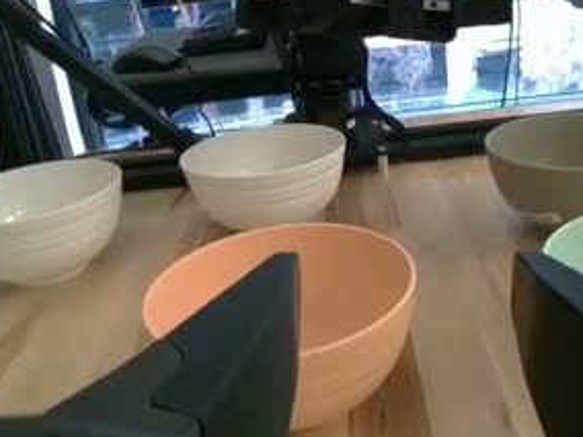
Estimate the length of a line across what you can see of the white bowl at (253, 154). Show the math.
True size ≈ 13.1 cm
Edges: (191, 188), (341, 165)
Size in the image = √((341 − 191)² + (188 − 165)²) = 152 px
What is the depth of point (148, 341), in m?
0.462
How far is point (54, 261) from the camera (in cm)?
53.3
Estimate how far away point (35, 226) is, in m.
0.507
